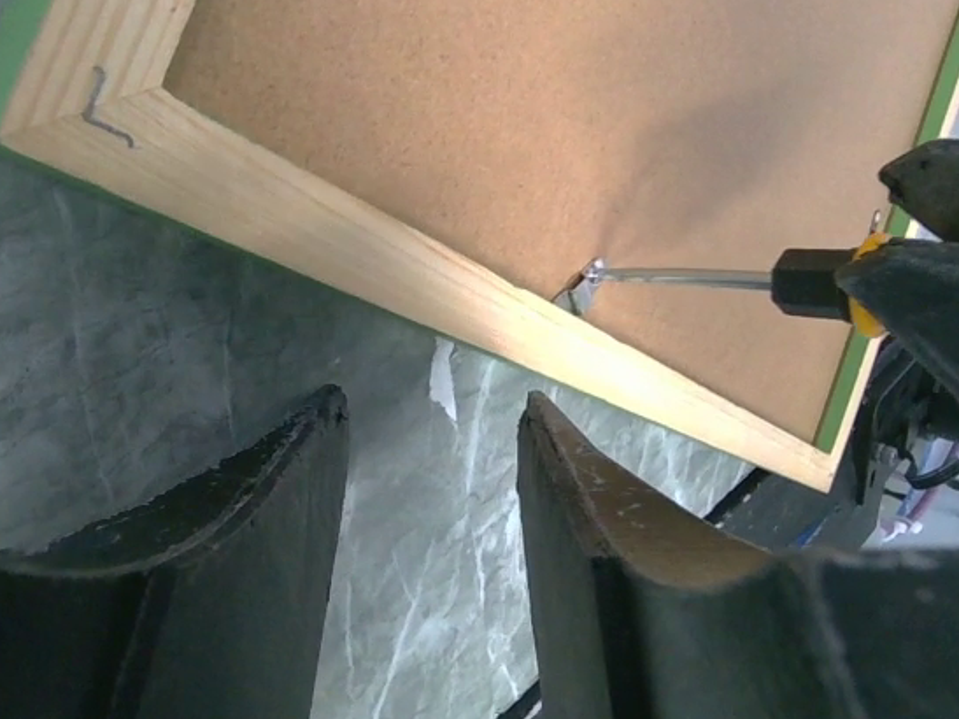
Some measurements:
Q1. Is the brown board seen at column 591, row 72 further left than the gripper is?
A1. no

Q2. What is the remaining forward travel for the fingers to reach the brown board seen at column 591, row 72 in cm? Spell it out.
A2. seven centimetres

